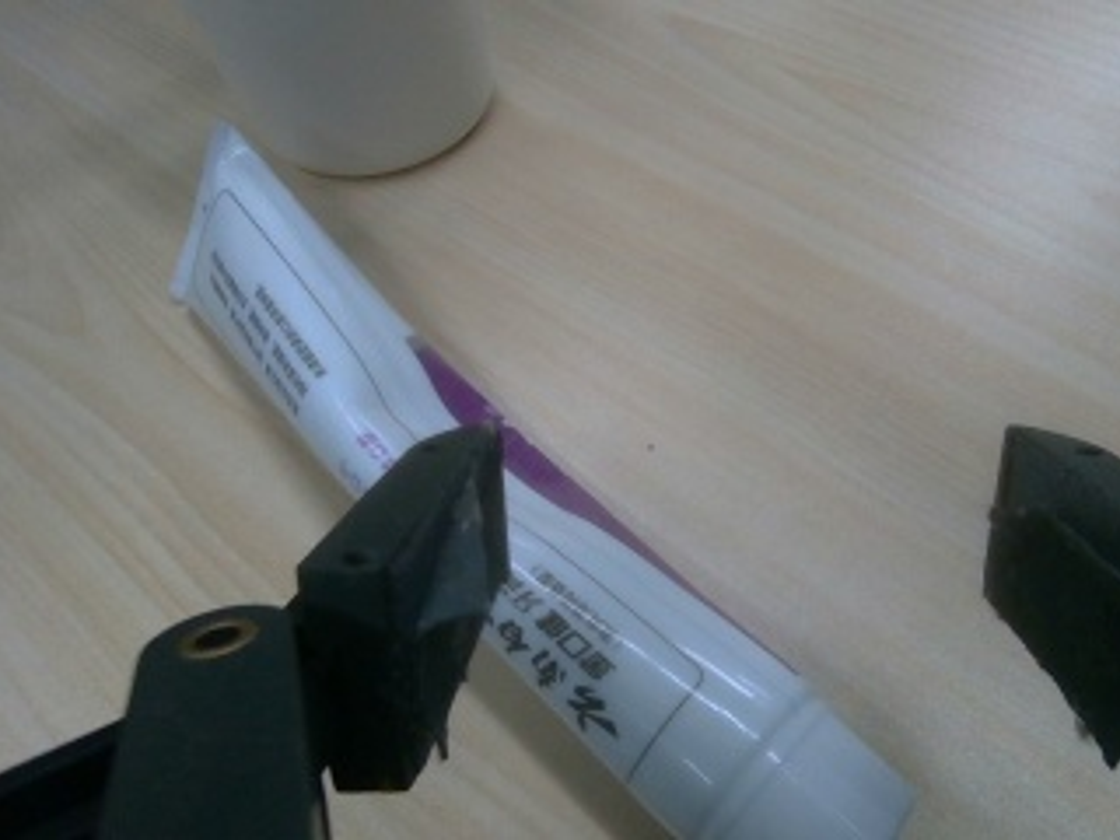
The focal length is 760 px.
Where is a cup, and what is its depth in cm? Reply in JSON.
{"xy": [355, 75], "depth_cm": 18.0}
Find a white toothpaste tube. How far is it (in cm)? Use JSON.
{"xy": [698, 715], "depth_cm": 10.5}
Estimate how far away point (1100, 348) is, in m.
0.177
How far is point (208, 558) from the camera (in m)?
0.154
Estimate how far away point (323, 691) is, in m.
0.066
